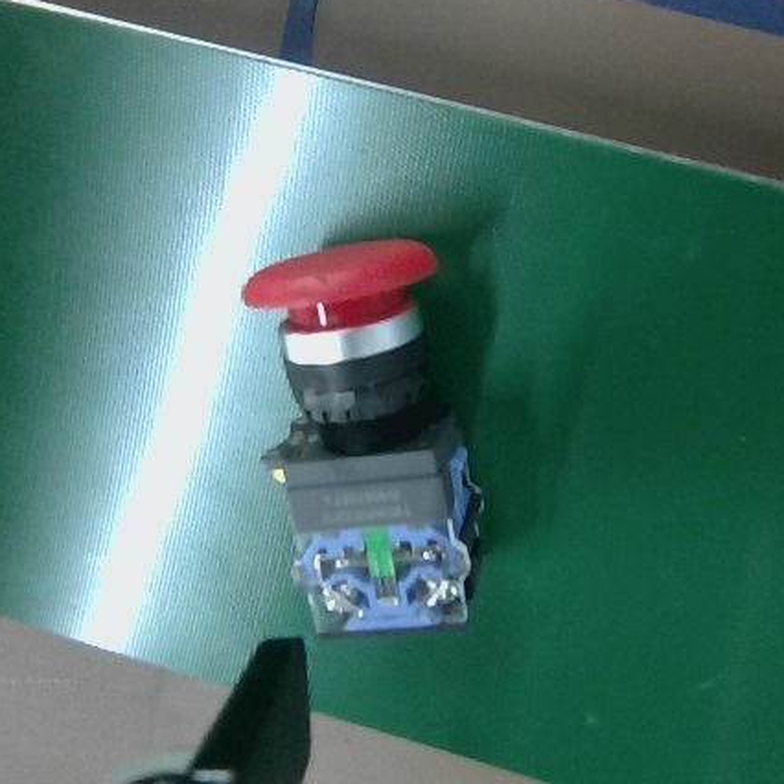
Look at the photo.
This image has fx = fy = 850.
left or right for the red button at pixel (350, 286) left
